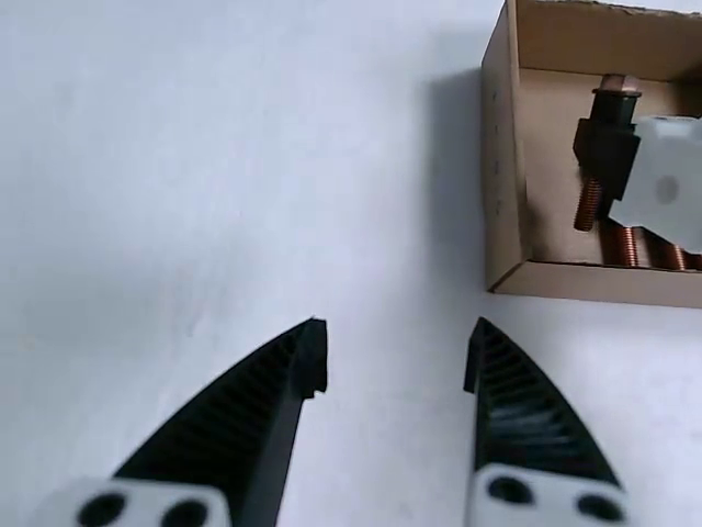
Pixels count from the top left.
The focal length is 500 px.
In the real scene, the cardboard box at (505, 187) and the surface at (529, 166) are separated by 47 mm, point to point.
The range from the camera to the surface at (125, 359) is 230 mm.
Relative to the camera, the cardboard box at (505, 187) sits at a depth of 233 mm.
